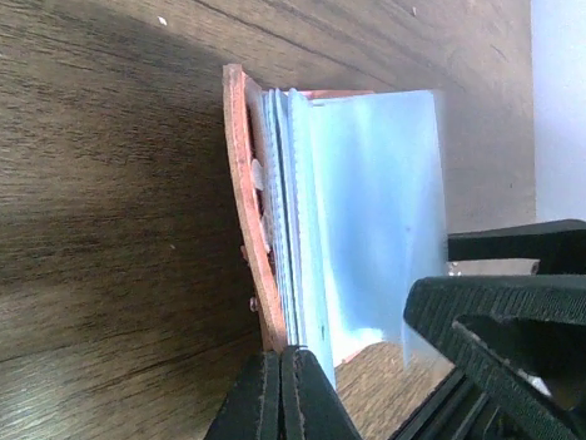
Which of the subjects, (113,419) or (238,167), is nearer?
(238,167)

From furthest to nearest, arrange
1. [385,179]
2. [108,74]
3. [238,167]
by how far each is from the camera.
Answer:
[385,179], [108,74], [238,167]

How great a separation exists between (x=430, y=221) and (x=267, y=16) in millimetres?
96

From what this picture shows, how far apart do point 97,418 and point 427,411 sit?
240mm

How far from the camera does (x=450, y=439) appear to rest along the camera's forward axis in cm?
33.0

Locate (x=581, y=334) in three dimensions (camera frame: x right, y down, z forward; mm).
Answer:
(112, 44, 194)

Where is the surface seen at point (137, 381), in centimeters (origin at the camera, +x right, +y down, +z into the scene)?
(-3.8, 3.9, 11.9)

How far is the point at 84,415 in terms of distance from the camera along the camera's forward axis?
107mm

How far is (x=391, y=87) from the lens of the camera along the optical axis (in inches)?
9.89

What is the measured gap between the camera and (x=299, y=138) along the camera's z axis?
0.10 m

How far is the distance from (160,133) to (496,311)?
107 mm

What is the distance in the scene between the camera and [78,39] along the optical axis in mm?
104

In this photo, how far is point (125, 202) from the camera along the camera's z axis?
0.12 m

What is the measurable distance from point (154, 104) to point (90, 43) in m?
0.02

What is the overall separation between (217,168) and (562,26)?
0.69 m

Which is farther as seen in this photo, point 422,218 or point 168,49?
point 422,218

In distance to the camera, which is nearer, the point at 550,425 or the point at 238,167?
the point at 238,167

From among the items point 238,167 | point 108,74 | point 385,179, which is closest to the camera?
point 238,167

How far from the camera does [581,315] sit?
13.4 cm

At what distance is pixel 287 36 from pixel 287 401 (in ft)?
0.45

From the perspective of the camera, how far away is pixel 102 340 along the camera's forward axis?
111mm

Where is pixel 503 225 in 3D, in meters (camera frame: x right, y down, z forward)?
(0.203, 0.005, 0.478)

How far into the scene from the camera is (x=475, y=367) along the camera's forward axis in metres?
0.15
